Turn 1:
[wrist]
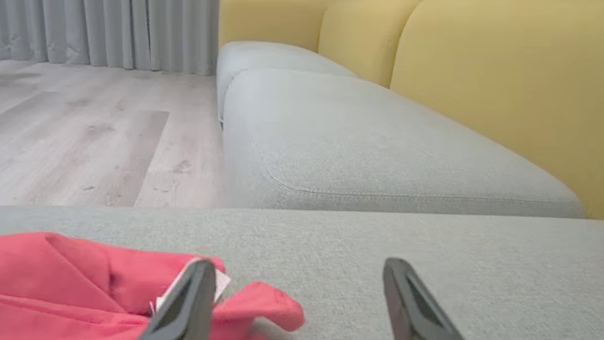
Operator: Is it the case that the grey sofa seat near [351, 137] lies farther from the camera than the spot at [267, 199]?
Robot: yep
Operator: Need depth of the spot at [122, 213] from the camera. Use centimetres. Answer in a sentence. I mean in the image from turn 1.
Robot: From where the picture was taken, the spot at [122, 213] is about 37.0cm away.
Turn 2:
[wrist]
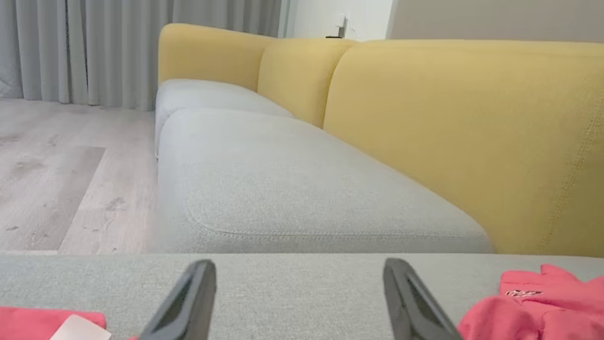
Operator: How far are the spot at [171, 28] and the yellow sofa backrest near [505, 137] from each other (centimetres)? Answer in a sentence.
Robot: A straight line from the spot at [171, 28] to the yellow sofa backrest near [505, 137] would be 243.2cm long.
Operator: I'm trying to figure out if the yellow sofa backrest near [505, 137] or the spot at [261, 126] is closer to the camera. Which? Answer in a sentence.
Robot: Of the yellow sofa backrest near [505, 137] and the spot at [261, 126], the lower depth value goes to the yellow sofa backrest near [505, 137].
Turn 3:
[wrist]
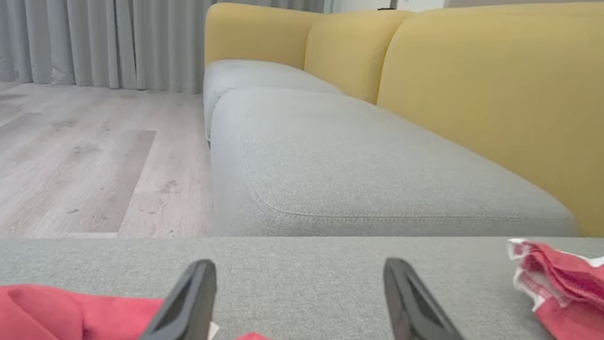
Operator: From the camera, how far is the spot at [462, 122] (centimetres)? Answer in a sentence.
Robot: Measured from the camera, the spot at [462, 122] is 111.7cm away.
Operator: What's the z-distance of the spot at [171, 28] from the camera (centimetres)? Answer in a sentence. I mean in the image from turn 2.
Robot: The spot at [171, 28] appears at a camera distance of 277.9cm.
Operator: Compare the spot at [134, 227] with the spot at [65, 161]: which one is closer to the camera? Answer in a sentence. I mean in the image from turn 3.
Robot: Looking at the spot at [134, 227] and the spot at [65, 161], the camera sits closer to the spot at [134, 227].
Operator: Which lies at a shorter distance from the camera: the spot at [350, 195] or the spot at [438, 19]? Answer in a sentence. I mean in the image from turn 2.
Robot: Comparing the spot at [350, 195] and the spot at [438, 19], the smaller distance from the camera belongs to the spot at [350, 195].
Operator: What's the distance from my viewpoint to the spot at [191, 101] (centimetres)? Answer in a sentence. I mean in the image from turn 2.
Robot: Along the camera's viewing axis, the spot at [191, 101] is 175.4cm out.
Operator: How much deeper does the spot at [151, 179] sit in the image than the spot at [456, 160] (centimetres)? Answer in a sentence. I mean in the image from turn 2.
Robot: How much farther the spot at [151, 179] is than the spot at [456, 160] from the camera: 87.3cm.
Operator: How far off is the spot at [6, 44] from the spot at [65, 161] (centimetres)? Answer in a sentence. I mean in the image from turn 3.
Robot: A straight line from the spot at [65, 161] to the spot at [6, 44] would be 218.3cm long.
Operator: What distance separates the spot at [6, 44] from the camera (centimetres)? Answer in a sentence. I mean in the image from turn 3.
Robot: The range from the camera to the spot at [6, 44] is 321.5cm.
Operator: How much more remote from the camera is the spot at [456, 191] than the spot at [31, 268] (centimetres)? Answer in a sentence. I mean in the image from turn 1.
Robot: Measured from the camera, the spot at [456, 191] sits behind the spot at [31, 268] by 45.1cm.
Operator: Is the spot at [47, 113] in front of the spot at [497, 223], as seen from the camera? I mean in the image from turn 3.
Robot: nope
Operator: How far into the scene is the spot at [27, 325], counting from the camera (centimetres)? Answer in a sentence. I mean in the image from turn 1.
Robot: The camera sees the spot at [27, 325] at a depth of 16.2cm.
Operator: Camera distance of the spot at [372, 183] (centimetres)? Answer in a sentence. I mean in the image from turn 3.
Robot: The spot at [372, 183] sits 64.4cm from the camera.
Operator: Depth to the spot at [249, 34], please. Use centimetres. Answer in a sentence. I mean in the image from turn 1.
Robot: Relative to the camera, the spot at [249, 34] sits at a depth of 278.2cm.
